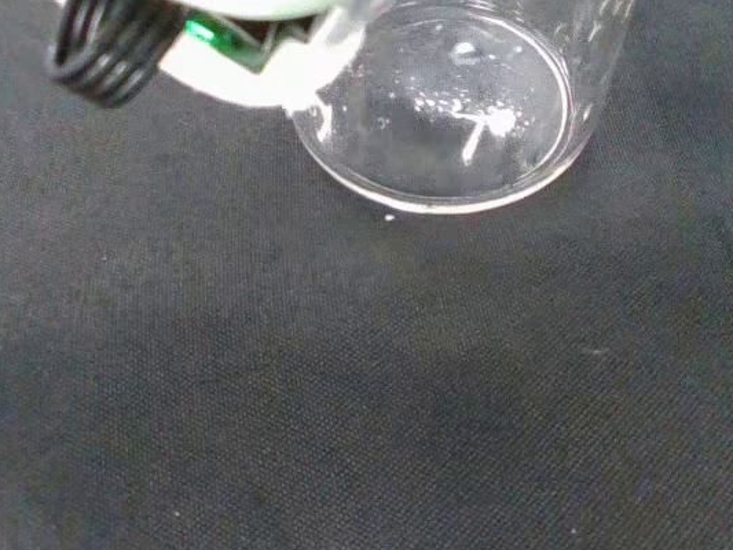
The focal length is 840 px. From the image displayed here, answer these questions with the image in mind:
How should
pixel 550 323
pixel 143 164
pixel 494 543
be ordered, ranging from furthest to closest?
pixel 143 164 → pixel 550 323 → pixel 494 543

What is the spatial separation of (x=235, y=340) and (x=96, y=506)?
0.114 ft

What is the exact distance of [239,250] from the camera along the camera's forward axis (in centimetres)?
15.7

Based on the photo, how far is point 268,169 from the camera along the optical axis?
16.8 cm

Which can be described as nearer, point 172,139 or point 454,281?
point 454,281

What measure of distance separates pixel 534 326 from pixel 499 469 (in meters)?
0.027

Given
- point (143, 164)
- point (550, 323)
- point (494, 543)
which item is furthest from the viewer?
point (143, 164)

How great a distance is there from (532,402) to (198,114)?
9.1 cm

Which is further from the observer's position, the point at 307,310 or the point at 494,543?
the point at 307,310

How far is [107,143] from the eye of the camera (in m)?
0.172

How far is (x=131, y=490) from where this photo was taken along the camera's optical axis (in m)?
0.132

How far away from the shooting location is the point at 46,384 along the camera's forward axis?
0.143 metres

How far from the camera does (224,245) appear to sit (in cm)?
15.8

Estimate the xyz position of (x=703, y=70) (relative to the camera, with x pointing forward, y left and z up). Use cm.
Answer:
(18.0, -7.1, 4.3)

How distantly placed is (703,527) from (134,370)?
9.4 cm

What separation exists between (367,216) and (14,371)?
0.069 m

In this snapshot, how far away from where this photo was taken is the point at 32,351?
146mm

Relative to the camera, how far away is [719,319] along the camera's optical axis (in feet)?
0.484

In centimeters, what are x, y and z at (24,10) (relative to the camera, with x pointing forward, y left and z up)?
(19.5, 8.0, 6.2)

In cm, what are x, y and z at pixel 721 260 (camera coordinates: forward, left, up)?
(15.4, -6.4, 0.3)

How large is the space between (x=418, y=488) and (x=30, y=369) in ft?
0.226

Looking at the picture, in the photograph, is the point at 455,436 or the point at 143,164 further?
the point at 143,164

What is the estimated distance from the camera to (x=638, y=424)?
137 mm
